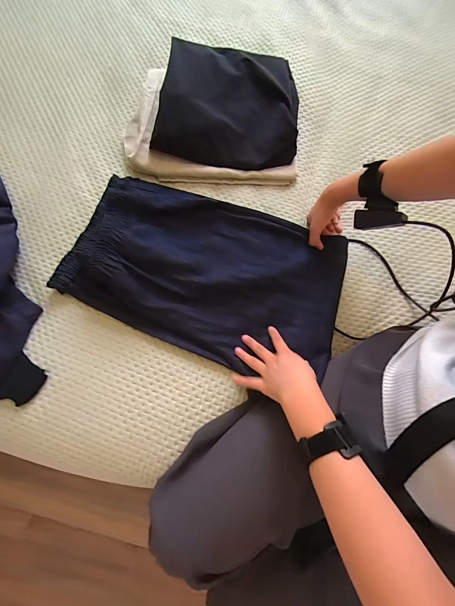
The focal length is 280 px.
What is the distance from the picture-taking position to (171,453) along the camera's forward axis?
0.433 m

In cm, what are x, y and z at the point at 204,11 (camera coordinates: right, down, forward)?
(-6.0, -75.8, 73.6)

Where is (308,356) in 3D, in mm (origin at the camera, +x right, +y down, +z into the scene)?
(133, 87, 461)

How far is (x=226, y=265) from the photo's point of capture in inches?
19.74

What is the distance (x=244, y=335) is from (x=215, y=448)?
0.178 metres

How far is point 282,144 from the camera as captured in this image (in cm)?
56.7

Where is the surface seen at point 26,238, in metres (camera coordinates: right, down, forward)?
(-0.379, -0.122, 0.532)

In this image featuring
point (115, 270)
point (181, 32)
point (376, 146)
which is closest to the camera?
point (115, 270)

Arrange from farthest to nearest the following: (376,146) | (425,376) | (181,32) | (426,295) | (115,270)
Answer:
(181,32)
(376,146)
(426,295)
(115,270)
(425,376)

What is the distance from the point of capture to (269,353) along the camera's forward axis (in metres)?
0.434

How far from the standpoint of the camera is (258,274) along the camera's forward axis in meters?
0.495

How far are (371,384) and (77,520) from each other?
906mm

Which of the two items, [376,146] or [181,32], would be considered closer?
[376,146]

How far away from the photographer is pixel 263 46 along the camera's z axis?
724mm

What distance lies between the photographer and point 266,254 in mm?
508

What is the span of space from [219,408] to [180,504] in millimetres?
136

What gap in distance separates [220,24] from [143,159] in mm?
495

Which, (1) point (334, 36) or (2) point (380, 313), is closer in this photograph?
(2) point (380, 313)

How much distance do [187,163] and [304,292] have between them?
349 mm

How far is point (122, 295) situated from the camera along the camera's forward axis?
46.7 cm

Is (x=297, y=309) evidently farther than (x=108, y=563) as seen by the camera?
No

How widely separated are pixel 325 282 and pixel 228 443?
0.317m

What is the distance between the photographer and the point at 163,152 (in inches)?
22.15
